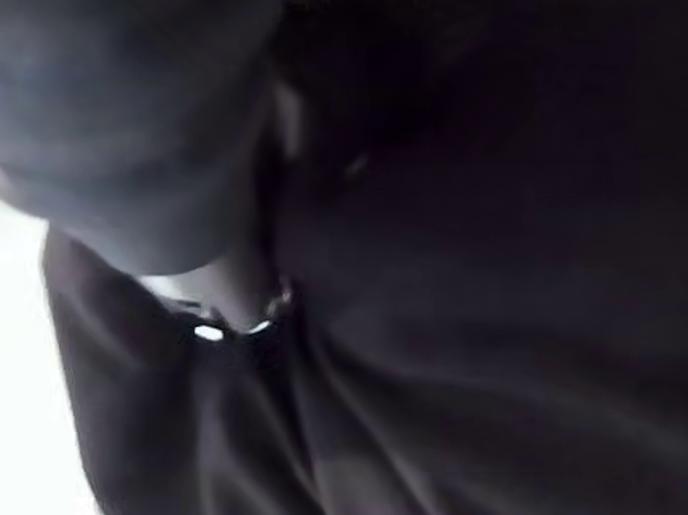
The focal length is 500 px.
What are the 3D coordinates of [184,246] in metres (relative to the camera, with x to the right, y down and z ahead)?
(-0.029, -0.002, 0.090)

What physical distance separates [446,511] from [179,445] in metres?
0.066

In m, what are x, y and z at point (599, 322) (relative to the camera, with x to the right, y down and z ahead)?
(0.045, 0.012, 0.092)

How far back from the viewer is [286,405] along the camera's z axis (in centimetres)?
11.7

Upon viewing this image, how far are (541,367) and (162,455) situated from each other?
0.088 meters

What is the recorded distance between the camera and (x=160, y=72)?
6.3 centimetres

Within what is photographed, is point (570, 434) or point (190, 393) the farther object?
point (190, 393)

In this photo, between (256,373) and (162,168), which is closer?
(162,168)

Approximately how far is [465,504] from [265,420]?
51 millimetres

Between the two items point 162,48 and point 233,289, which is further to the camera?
point 233,289

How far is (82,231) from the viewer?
0.283ft

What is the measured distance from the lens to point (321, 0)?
110 mm

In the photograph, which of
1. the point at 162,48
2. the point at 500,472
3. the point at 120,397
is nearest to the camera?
the point at 162,48

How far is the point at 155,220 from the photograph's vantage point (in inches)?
3.31

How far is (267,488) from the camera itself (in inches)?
4.82

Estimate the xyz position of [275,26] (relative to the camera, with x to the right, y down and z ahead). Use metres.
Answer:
(-0.010, -0.034, 0.074)

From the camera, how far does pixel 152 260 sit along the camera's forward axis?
9.2 centimetres

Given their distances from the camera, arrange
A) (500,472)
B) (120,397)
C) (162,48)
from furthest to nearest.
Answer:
1. (120,397)
2. (500,472)
3. (162,48)

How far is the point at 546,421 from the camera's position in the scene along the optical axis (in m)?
0.084

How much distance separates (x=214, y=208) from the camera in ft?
0.280

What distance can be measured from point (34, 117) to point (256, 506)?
3.99 inches

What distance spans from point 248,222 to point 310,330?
0.084ft
